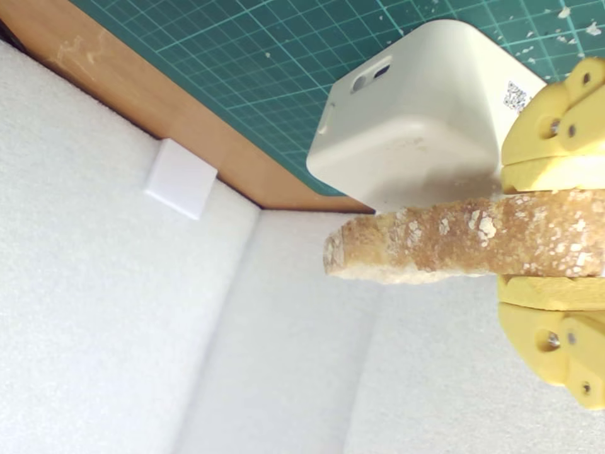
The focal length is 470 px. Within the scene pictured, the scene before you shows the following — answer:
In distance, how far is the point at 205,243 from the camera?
1.874 ft

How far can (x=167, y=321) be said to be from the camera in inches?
21.28

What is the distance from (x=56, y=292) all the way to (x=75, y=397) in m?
0.12

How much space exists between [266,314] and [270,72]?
0.31 meters

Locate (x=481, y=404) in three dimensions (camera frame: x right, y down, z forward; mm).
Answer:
(139, 139, 385)

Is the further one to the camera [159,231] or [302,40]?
[159,231]

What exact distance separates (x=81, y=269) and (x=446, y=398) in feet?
1.20

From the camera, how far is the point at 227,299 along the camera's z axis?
0.60 metres

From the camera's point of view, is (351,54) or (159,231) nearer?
(351,54)

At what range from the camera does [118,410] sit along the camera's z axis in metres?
0.50

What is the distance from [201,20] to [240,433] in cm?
42.5

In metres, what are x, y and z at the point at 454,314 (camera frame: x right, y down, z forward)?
(0.131, 0.077, 0.425)

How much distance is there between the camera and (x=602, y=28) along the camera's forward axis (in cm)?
22.4

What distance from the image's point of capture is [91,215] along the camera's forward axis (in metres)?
0.47

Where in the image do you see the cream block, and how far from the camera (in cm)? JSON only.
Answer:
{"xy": [413, 119], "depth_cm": 23.6}

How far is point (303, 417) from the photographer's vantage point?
0.48 m

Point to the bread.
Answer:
(464, 237)

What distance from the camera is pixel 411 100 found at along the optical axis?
9.40 inches
